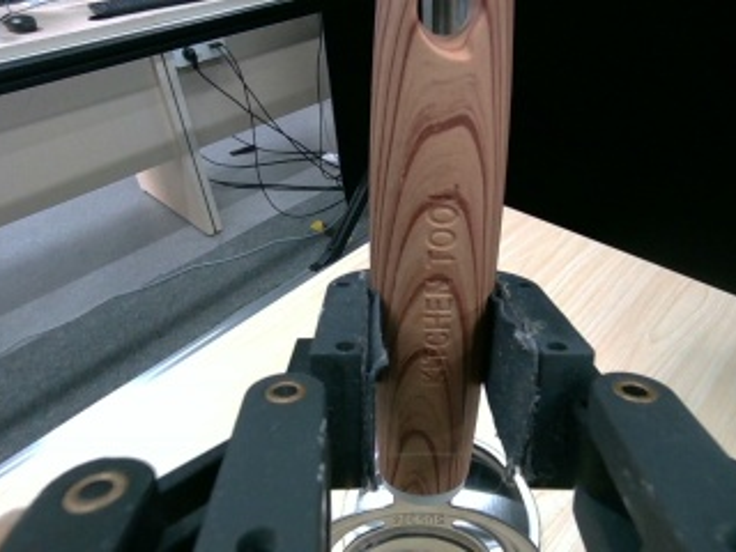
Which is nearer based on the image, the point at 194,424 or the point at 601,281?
the point at 194,424

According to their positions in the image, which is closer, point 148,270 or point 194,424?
point 194,424

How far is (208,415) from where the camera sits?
468mm

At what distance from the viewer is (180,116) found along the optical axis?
1531mm

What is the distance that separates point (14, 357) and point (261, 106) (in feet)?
3.484

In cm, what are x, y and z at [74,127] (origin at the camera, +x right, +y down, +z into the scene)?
(-78.5, -39.8, 136.6)

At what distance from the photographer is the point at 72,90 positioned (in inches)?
52.17

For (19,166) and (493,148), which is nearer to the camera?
(493,148)

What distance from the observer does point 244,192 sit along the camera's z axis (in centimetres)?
205.8

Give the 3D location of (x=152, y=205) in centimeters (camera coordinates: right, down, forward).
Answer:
(-84.7, -27.7, 200.8)

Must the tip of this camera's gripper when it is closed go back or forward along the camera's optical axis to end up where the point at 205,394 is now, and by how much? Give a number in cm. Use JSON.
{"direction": "forward", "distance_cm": 37.4}

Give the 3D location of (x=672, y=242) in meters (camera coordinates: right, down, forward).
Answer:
(0.593, -0.065, 0.941)

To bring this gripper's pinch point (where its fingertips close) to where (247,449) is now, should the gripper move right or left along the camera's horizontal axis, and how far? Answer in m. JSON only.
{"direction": "left", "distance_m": 0.029}

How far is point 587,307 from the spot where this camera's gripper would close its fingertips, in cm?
48.9

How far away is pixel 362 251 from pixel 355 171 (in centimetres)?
102.9

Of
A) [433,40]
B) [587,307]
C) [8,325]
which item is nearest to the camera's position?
[433,40]

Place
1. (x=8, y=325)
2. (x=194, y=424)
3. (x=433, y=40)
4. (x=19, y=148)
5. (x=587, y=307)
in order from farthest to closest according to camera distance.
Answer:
(x=8, y=325), (x=19, y=148), (x=587, y=307), (x=194, y=424), (x=433, y=40)

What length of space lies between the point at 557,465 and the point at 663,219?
3.329ft

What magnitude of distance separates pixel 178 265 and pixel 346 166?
654 mm

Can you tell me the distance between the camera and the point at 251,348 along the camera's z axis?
53.0 cm

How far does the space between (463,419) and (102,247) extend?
195.3 centimetres

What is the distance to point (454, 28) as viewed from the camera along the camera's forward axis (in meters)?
0.078

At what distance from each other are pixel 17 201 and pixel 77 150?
0.200 m

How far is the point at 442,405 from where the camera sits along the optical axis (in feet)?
0.344

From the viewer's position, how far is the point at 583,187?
1.008 meters

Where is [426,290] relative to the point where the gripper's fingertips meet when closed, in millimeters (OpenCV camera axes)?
(-3, -5, -20)

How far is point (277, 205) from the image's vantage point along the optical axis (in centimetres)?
196.4
